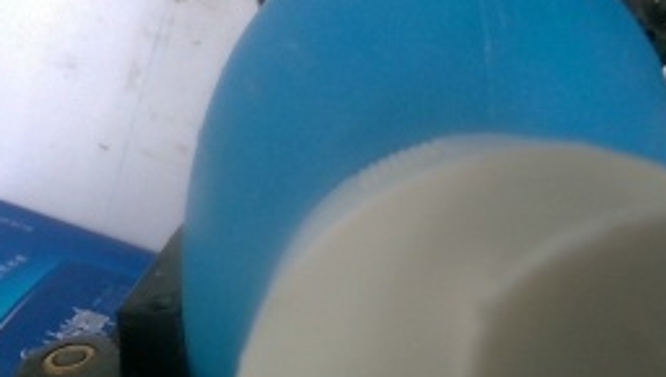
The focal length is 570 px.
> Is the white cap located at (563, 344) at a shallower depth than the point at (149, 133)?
Yes
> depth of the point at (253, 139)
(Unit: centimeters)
8.7 centimeters or so.
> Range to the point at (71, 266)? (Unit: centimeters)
Somewhere near 28.6 centimeters.
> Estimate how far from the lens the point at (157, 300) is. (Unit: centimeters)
It's about 9.4 centimeters away.
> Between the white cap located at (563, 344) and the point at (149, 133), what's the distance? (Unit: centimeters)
I get 30.2 centimeters.
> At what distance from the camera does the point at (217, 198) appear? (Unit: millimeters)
I'd say 89 millimeters.
